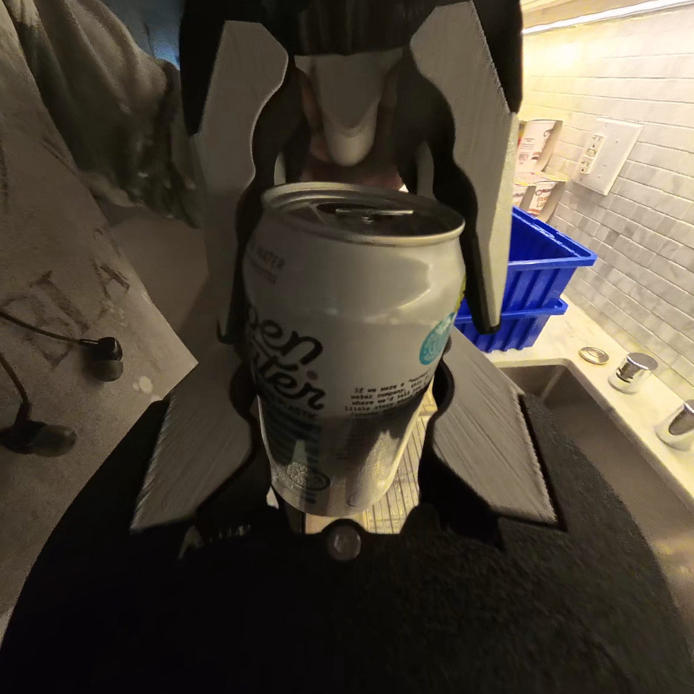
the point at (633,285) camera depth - 56.6 cm
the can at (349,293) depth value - 6.7 cm
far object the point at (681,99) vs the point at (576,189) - The point at (576,189)
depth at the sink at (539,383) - 62.5 cm
